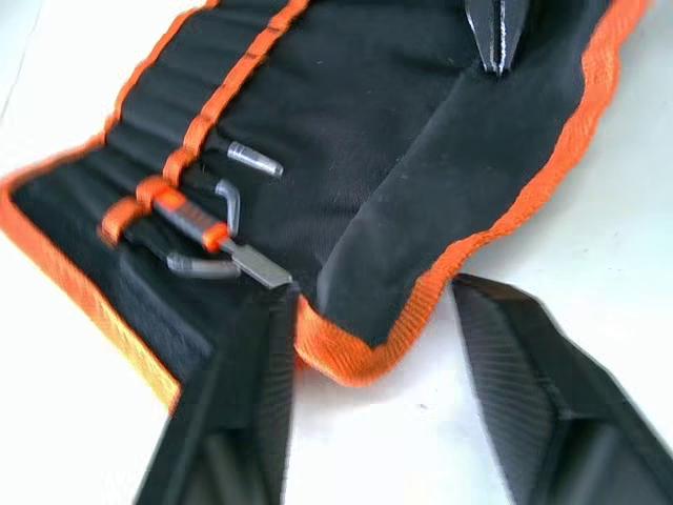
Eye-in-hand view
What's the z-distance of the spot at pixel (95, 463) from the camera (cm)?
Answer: approx. 12.1 cm
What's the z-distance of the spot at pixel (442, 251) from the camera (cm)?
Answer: approx. 10.2 cm
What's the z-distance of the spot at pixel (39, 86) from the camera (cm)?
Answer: approx. 23.1 cm
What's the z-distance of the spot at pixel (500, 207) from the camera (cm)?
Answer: approx. 10.4 cm
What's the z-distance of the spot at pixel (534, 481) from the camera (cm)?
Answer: approx. 6.4 cm
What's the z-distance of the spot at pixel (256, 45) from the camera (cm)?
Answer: approx. 16.8 cm
